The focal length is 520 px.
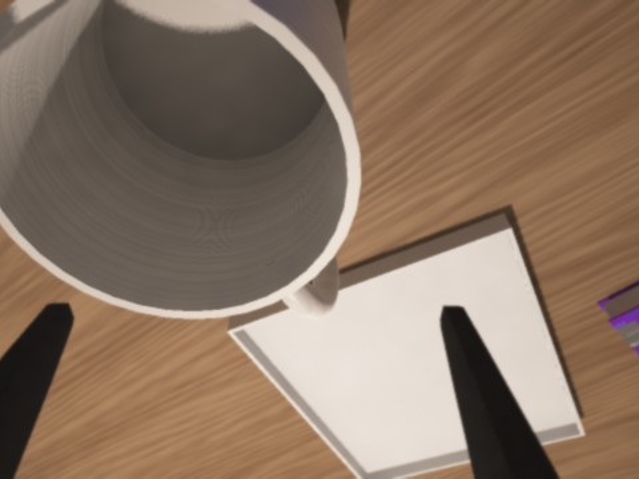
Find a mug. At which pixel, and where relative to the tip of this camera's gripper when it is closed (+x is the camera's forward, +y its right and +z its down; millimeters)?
(169, 148), offset (95, -47, -53)

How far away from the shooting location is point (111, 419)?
0.337 metres

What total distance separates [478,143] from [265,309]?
0.131 m

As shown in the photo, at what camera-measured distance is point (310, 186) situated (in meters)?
0.168

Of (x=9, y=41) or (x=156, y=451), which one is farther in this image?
(x=156, y=451)

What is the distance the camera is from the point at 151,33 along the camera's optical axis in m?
0.184

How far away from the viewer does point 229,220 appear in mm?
181

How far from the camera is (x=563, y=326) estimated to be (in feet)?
0.933

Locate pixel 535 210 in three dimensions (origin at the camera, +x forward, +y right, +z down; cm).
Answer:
(23.8, 9.7, -1.3)

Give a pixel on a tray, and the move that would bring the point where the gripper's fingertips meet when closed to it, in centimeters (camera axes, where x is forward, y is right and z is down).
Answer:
[397,353], offset (17.9, 5.7, 4.8)

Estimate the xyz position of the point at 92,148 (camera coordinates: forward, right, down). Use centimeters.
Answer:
(17.0, -7.6, -3.0)

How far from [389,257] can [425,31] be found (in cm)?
10.5

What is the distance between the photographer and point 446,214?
23.9 cm

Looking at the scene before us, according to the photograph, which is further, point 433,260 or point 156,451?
point 156,451

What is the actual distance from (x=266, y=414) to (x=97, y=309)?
0.128 m

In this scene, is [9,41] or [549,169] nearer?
[9,41]

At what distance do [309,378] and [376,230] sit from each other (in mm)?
111

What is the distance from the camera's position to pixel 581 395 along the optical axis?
322mm

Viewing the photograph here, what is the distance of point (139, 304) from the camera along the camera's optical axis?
5.71 inches
